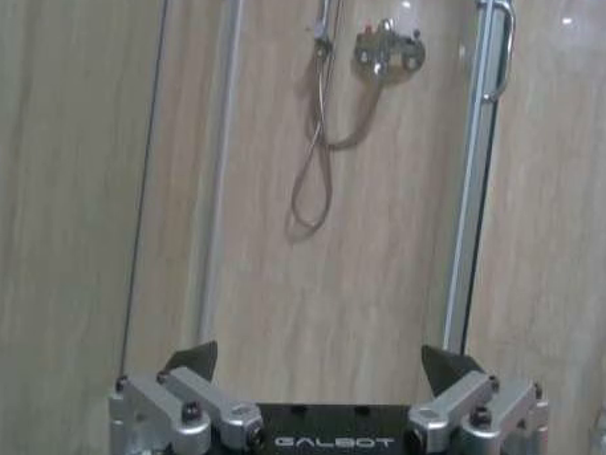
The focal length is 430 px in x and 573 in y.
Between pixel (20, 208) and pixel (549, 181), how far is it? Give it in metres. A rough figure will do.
That's roughly 1.3 metres.
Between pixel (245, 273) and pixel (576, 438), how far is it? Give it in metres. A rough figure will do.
That's roughly 1.0 metres.
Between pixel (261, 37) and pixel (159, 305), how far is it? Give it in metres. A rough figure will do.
That's roughly 0.7 metres.
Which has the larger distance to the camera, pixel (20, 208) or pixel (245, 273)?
Pixel (245, 273), I'd say.
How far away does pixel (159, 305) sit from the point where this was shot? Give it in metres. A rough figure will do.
About 1.3 metres from the camera.
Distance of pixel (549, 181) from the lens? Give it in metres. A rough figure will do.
Looks like 1.2 metres.
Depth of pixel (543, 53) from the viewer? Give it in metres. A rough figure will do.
About 1.2 metres.
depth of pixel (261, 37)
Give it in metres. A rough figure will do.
The camera is 1.4 metres from pixel (261, 37).
